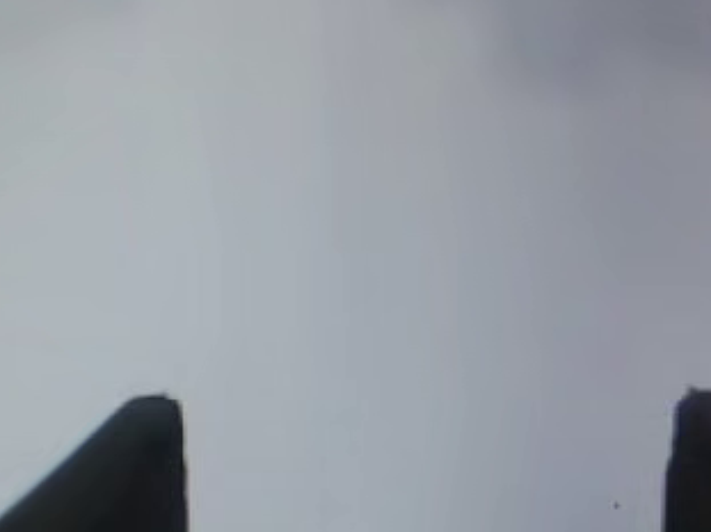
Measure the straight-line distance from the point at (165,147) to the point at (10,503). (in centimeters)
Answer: approximately 9.1 cm
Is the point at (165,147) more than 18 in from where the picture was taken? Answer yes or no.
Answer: no
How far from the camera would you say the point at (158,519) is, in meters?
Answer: approximately 0.110 m
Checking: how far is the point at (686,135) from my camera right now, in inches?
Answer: approximately 10.4 in
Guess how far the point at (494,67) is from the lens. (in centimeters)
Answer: approximately 25.9 cm
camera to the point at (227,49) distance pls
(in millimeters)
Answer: approximately 254 mm
